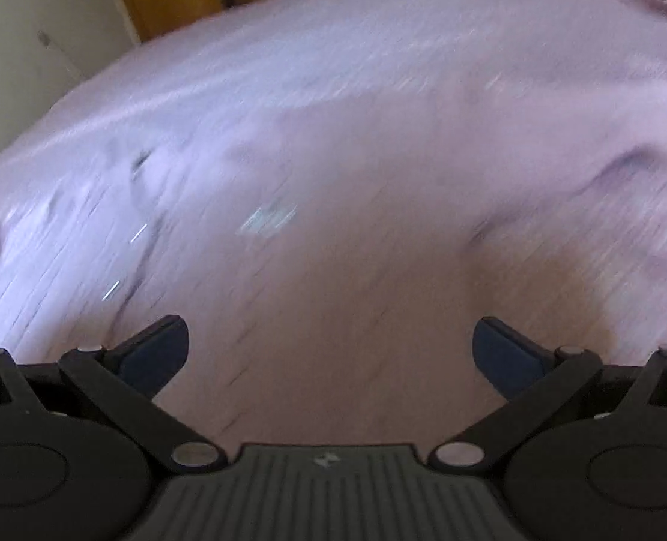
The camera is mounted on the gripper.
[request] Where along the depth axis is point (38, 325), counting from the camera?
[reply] about 0.288 metres
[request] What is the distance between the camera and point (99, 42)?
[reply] about 2.804 metres
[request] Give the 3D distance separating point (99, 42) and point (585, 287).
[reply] about 3.657 metres
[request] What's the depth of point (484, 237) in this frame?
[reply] about 0.232 metres
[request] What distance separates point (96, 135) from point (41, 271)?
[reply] about 0.377 metres
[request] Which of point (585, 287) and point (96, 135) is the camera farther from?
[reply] point (96, 135)
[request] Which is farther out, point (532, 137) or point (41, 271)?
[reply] point (41, 271)
